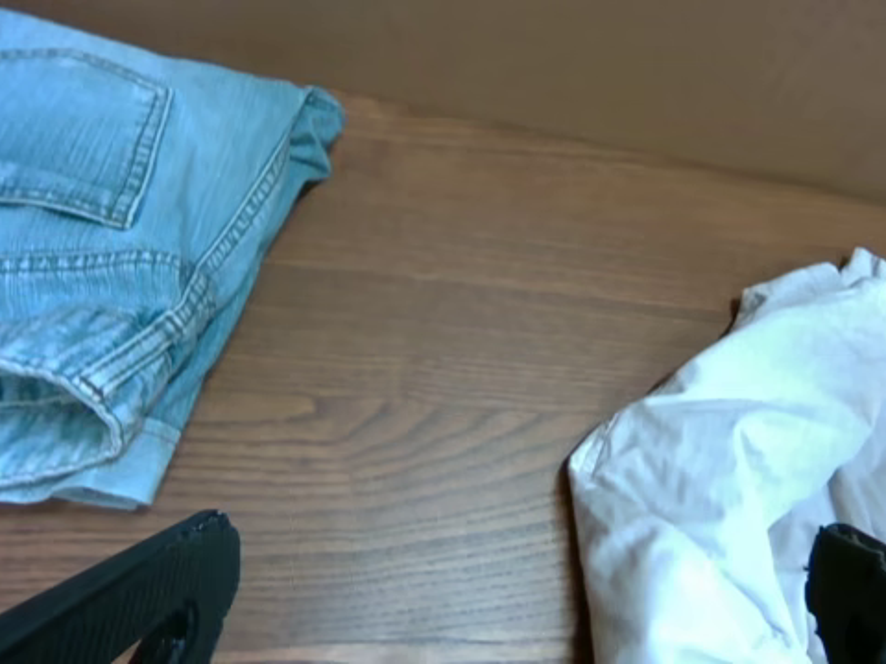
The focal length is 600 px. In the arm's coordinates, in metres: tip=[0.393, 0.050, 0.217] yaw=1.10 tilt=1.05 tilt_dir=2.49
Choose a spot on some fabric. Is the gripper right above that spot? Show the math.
Fabric: pixel (130, 157)
Where the gripper would land: (377, 652)
Gap right in the picture ≈ -0.165 m
Gap up in the picture ≈ 0.222 m
Picture right, in the arm's axes = (cos(yaw), sin(yaw)) = (cos(1.10), sin(1.10)) = (0.454, 0.891)
Picture up, in the arm's axes = (-sin(yaw), cos(yaw)) = (-0.891, 0.454)
Move = gap right · picture right + gap up · picture up = -0.165 · (0.454, 0.891) + 0.222 · (-0.891, 0.454) = (-0.273, -0.046) m
New position = tip + move = (0.393, 0.050) + (-0.273, -0.046) = (0.120, 0.004) m
Length of the move = √((-0.273)² + (-0.046)²) = 0.277 m
Lined up (within 0.02 m)? 0.277 ≥ 0.02, so no
